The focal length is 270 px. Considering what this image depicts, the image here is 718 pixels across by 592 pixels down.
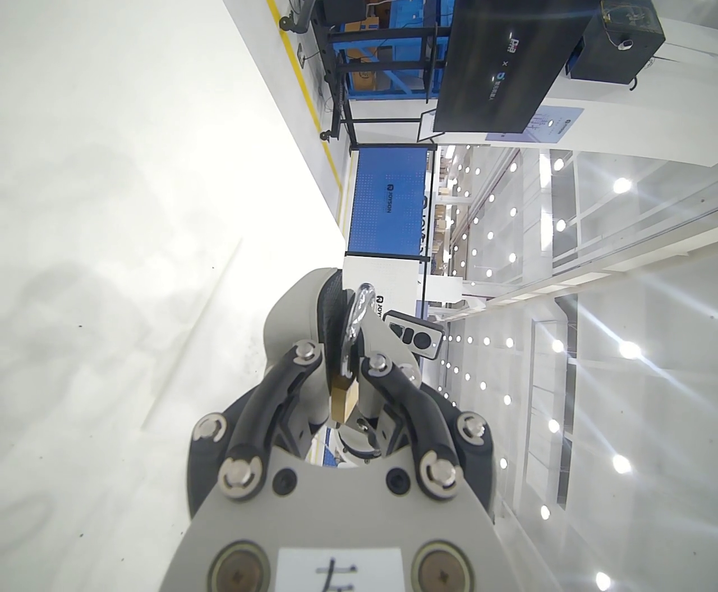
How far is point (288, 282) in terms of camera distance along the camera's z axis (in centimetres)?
42.2

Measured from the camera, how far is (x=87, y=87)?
0.128m

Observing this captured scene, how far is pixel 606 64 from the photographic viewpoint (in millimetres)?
2001

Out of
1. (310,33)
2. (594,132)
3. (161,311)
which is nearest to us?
(161,311)

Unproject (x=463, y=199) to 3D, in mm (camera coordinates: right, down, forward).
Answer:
(2846, -2390, 6572)

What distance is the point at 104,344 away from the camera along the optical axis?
0.161 m

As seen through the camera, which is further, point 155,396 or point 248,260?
point 248,260

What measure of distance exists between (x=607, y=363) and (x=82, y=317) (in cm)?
535.2

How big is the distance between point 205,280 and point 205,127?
0.130m

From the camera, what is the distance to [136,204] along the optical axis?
0.557ft

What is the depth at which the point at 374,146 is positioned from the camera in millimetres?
3540

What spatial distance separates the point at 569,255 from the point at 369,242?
148.08 inches

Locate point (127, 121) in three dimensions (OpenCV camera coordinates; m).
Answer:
(-0.136, -0.107, 0.154)

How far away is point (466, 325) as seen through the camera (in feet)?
22.508

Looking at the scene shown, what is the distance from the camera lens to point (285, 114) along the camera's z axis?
171.3cm

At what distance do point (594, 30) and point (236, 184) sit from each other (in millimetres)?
3309

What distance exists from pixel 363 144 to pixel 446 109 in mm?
1535

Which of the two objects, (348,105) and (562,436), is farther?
(562,436)

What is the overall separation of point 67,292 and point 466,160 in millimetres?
7502

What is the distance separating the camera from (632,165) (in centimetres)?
355.2

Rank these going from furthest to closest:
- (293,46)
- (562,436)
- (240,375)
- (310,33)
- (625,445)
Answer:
(562,436) → (625,445) → (310,33) → (293,46) → (240,375)

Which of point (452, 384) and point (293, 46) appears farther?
point (452, 384)

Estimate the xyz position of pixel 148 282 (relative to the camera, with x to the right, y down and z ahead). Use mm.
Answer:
(-143, -10, 187)
